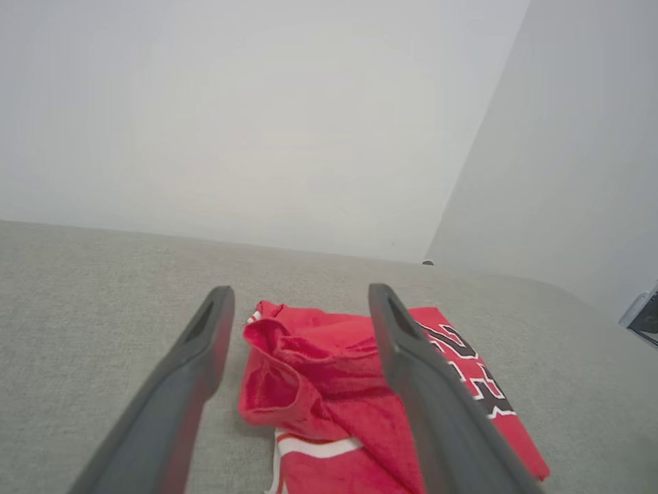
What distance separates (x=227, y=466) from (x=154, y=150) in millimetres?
531

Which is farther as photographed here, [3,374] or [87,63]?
[87,63]

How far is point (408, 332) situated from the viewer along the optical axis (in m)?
0.083

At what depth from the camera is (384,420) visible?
0.709ft

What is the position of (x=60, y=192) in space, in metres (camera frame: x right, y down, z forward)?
(-0.471, -0.096, 0.552)

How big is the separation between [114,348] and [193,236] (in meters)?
0.429

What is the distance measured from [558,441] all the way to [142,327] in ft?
1.173

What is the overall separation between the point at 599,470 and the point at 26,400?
1.386ft

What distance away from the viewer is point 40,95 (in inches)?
18.91

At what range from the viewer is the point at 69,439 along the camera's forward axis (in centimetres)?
18.8

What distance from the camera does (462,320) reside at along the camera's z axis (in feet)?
1.323

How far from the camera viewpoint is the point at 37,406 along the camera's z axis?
0.199 meters

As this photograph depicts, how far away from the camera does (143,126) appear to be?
0.542 metres

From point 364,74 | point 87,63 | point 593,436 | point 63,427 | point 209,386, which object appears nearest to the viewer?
point 209,386

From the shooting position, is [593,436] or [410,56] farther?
[410,56]

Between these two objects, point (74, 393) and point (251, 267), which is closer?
point (74, 393)

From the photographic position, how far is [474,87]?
2.218ft

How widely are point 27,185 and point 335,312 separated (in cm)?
58.1

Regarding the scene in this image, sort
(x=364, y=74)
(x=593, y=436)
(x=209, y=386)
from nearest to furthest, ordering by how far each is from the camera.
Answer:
(x=209, y=386) < (x=593, y=436) < (x=364, y=74)

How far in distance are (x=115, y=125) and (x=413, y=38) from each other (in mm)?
538

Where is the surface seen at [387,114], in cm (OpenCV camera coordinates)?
(11.2, -25.5, 64.9)

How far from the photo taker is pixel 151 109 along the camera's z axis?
0.534 m

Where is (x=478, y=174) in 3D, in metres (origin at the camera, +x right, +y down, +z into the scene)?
(0.340, -0.166, 0.786)
